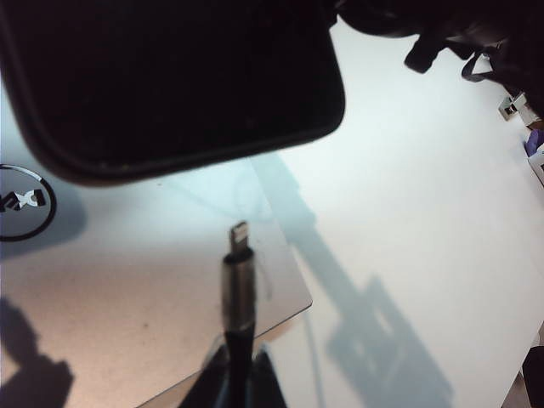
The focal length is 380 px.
Guess how far the surface at (444, 348) is from the lens. Tell me briefly.
Answer: That's 39 cm.
How distant is the surface at (198, 75) from the surface at (165, 298)? Tell me briefly.
Answer: It's about 16 cm.
Tell me if the surface at (218, 173) is nearer to the camera than 20 cm. (Y/N)
Answer: N.
How far is the surface at (347, 243) from me, looking through this camera? Tell me briefly.
Answer: It's roughly 36 cm from the lens.
